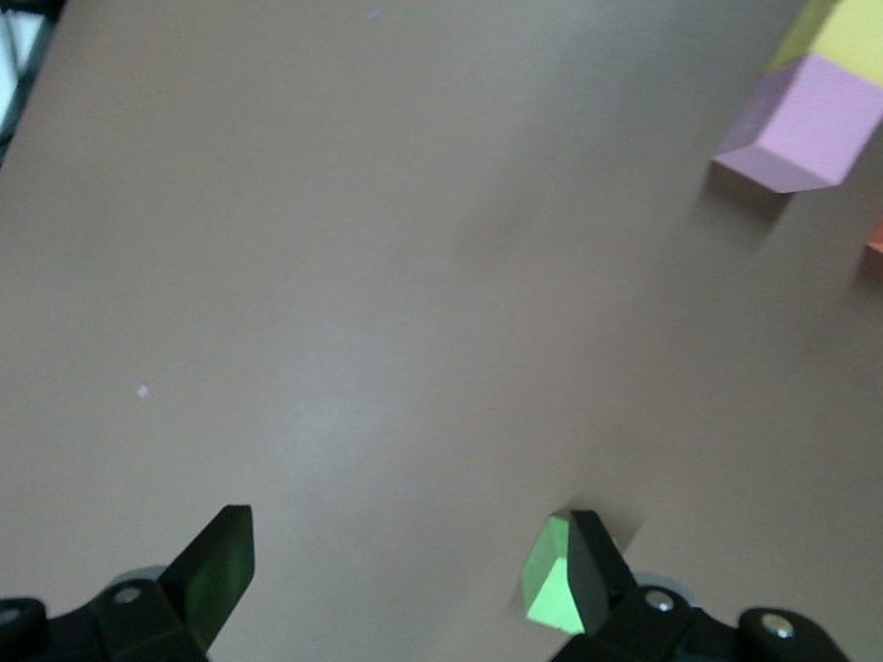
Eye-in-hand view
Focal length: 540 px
Quick sanity check: is the yellow block at column 842, row 31 closer than 0.9 meters to the end effector tips? (yes/no)

yes

Along the approach direction, how far must the gripper still advance to reach the purple block at column 810, row 116 (m)?

0.182 meters

Sideways distance, fingertips to the purple block at column 810, row 116 (m)?

0.237 meters to the right

In the wrist camera, up or down from the end effector centerline, how far is the purple block at column 810, row 116 (m)?

0.184 meters up

